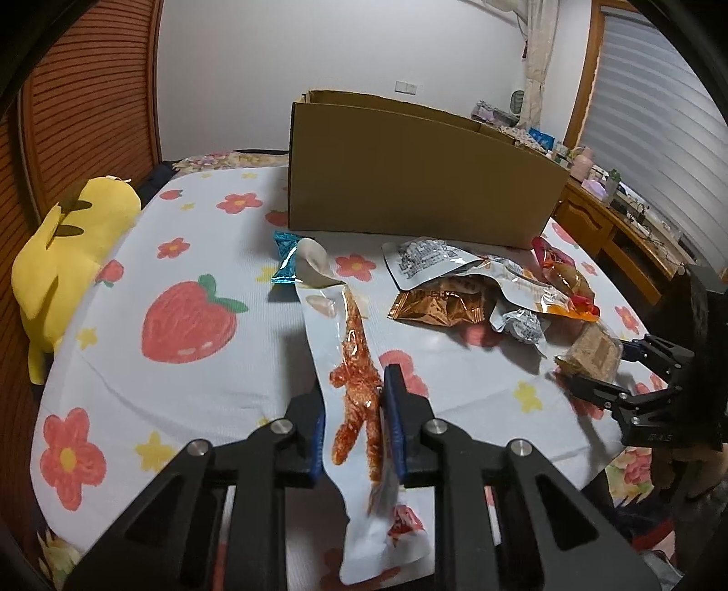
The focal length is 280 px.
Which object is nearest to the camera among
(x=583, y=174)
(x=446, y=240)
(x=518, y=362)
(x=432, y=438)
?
(x=432, y=438)

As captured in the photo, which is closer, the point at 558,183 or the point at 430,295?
the point at 430,295

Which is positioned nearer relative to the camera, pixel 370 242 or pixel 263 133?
pixel 370 242

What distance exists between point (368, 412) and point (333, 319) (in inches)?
1.97

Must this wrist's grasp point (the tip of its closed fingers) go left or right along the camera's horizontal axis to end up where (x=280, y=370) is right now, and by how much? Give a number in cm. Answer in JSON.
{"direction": "left", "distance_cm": 4.7}

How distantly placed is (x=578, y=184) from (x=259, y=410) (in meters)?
1.781

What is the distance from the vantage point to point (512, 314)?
0.632 feet

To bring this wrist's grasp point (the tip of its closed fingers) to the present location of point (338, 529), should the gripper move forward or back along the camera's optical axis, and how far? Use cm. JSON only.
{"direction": "back", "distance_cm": 3.4}

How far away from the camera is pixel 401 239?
27.4cm

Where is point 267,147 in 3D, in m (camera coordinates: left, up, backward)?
(0.700, 1.156, -1.771)

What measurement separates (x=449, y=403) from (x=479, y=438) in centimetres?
2.9

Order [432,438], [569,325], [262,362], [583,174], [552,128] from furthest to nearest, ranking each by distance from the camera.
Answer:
[552,128] → [583,174] → [569,325] → [262,362] → [432,438]

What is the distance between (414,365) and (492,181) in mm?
198

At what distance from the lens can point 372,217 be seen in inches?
10.20

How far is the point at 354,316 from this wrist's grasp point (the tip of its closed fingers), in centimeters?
2.9

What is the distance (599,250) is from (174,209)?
158.6cm

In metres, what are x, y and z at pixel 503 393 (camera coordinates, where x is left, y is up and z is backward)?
(-0.095, -0.061, -0.163)

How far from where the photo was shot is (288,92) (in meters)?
1.501

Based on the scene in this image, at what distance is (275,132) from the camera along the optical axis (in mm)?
1705

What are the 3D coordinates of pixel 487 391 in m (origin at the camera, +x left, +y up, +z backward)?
(-0.082, -0.058, -0.163)

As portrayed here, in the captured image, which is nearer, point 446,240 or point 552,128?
point 446,240

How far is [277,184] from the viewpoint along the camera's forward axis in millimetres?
336

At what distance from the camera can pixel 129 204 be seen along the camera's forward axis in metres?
0.402

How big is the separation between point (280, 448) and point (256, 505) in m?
0.023

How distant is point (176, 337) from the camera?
0.154 m

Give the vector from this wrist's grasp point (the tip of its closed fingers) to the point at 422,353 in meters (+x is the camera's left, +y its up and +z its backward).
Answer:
(-0.040, 0.001, -0.048)

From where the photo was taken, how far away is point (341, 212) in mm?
249
